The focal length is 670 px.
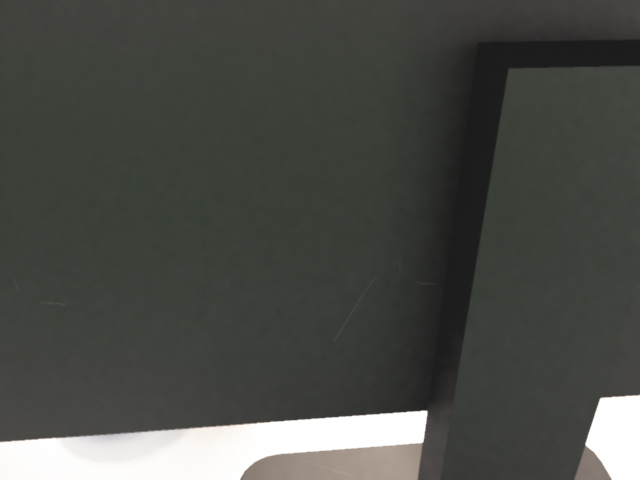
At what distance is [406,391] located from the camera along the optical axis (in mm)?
264

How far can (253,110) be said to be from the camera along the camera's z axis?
19.6cm

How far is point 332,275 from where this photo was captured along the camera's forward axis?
231mm

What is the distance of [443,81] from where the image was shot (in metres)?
0.198

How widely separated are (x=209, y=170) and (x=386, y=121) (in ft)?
0.184

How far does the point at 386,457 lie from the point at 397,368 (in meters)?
0.166

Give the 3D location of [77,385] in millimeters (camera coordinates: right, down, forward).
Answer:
(-89, 53, 244)

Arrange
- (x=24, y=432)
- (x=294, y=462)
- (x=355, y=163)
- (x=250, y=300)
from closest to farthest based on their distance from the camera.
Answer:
1. (x=355, y=163)
2. (x=250, y=300)
3. (x=24, y=432)
4. (x=294, y=462)

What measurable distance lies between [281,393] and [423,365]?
0.184 ft

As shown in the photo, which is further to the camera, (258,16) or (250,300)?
(250,300)

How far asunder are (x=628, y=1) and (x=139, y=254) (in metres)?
0.167

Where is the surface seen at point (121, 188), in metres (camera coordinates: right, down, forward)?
(-0.061, -0.016, 0.205)

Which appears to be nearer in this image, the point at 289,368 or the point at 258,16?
the point at 258,16

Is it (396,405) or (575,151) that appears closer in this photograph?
(575,151)

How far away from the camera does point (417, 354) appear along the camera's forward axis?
25.4 centimetres

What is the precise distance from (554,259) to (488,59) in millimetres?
65

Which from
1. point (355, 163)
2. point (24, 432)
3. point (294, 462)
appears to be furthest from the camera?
point (294, 462)

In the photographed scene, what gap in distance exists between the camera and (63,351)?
235mm

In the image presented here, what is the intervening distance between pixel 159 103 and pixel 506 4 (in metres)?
0.103

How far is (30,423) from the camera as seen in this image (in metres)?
0.251

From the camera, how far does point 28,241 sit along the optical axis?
0.691ft

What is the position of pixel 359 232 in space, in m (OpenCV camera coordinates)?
(0.013, -0.003, 0.223)

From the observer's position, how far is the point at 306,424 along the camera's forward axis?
1.428 feet
